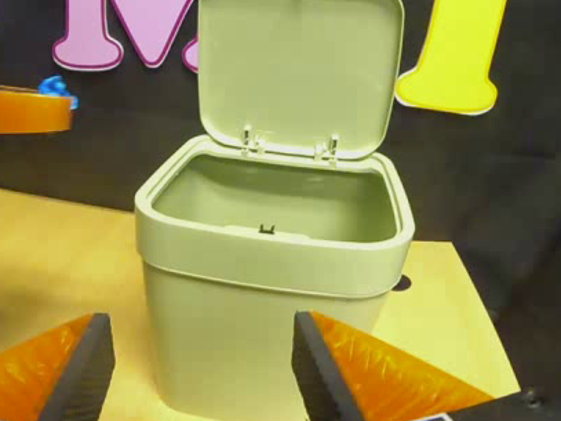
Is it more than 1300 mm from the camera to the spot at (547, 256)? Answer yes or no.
no
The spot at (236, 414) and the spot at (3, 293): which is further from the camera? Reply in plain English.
Depth comparison of the spot at (236, 414) and the spot at (3, 293): the farther is the spot at (3, 293).
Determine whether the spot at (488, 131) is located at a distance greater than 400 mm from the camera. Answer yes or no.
yes
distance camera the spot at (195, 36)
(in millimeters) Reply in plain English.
The distance between the lens and the spot at (195, 36) is 527 mm.
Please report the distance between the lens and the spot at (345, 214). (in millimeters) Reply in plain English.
The distance between the lens and the spot at (345, 214) is 478 mm.
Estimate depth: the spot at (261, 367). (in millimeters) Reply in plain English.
From the lens, the spot at (261, 367) is about 330 mm away.
